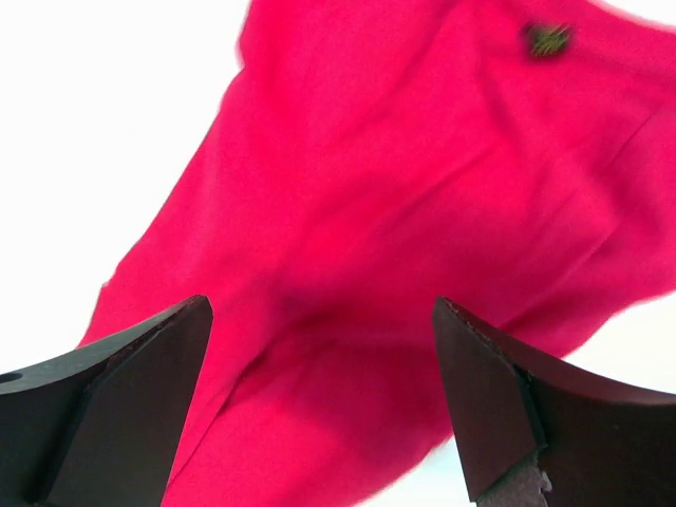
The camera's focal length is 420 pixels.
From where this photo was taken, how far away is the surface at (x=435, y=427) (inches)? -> about 8.2 inches
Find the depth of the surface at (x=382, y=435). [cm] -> about 21.3 centimetres
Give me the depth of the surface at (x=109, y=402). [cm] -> about 8.4 centimetres
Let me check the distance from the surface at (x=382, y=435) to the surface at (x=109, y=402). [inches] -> about 6.3 inches
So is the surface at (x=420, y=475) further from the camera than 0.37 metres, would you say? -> no
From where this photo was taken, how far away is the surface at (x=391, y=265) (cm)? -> about 19.6 centimetres
